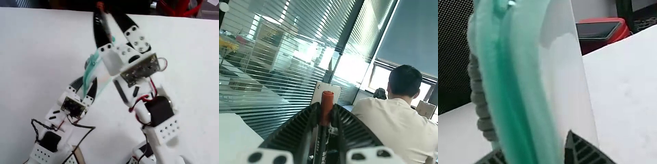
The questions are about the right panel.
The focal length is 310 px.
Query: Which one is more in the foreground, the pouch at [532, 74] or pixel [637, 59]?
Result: Looks like the pouch at [532, 74].
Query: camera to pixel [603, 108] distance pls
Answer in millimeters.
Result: It's roughly 399 mm from the lens.
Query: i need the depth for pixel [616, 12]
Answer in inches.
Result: Its depth is about 97.7 in.
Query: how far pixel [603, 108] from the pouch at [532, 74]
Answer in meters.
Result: ~0.305 m
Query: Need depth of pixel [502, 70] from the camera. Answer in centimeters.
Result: Depth: 10.3 cm.
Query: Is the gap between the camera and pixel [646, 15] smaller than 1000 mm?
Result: no
